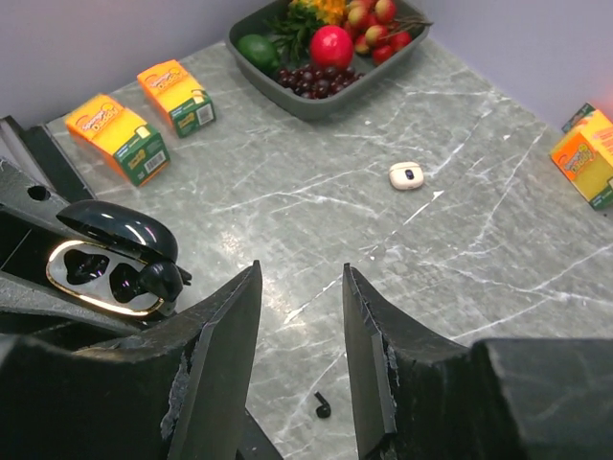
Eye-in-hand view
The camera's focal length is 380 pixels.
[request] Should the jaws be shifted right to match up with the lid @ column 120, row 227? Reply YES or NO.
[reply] NO
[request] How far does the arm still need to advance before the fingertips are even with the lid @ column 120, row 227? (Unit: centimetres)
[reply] 1.4 centimetres
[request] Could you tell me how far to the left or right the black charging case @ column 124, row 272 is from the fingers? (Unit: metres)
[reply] left by 0.076 metres
